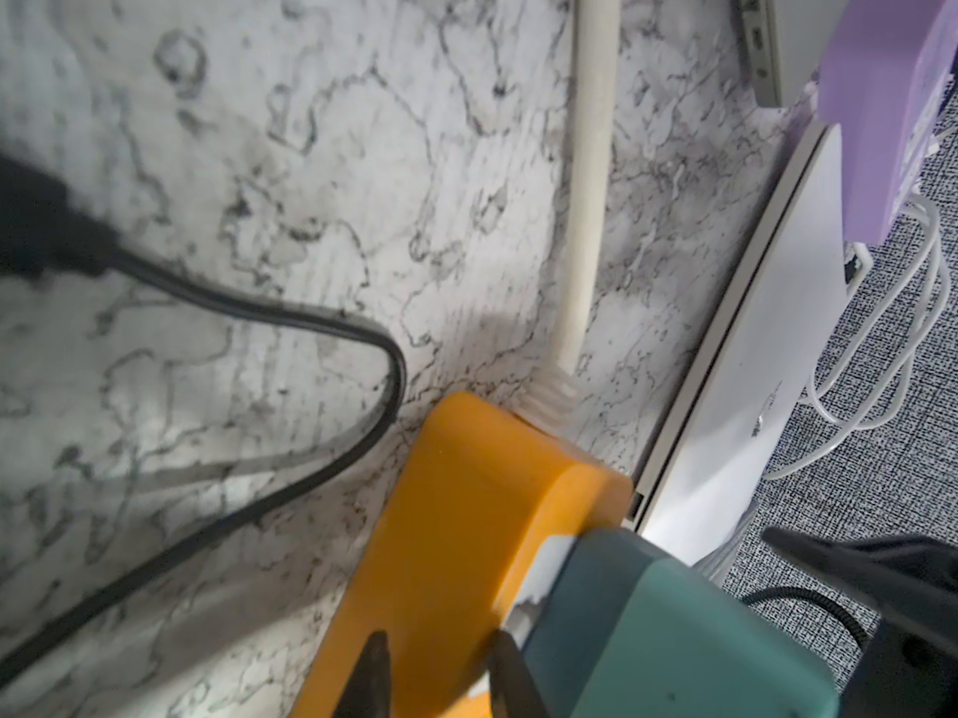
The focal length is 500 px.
* **the teal charger at pixel column 689, row 701 left-right relation to gripper:** right
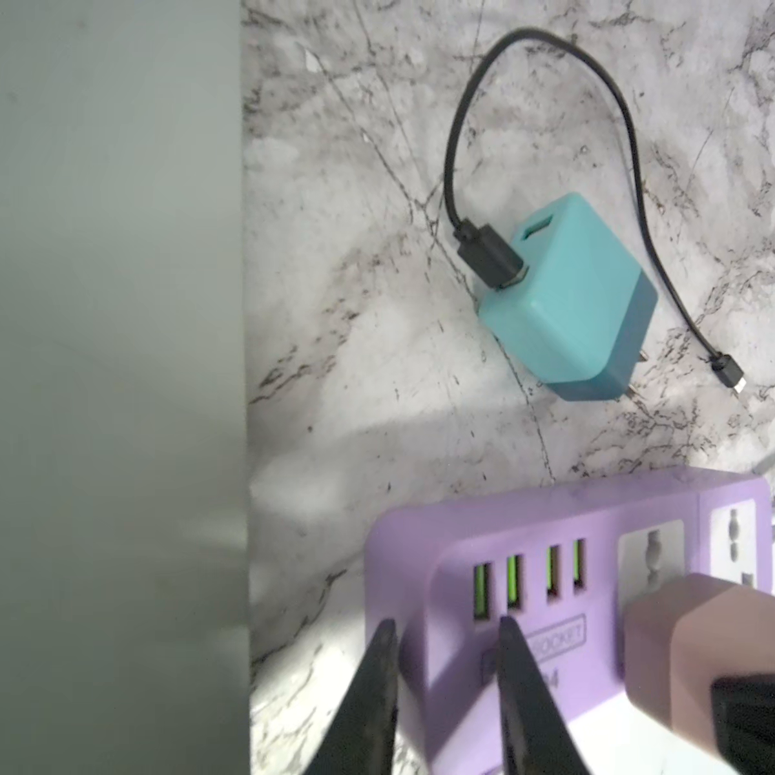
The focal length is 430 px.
* **the teal charger at pixel column 572, row 318 left-right relation to gripper:** right
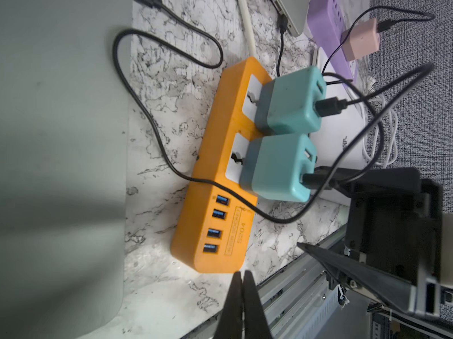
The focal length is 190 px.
* **the teal charger at pixel column 280, row 157 left-right relation to gripper:** right
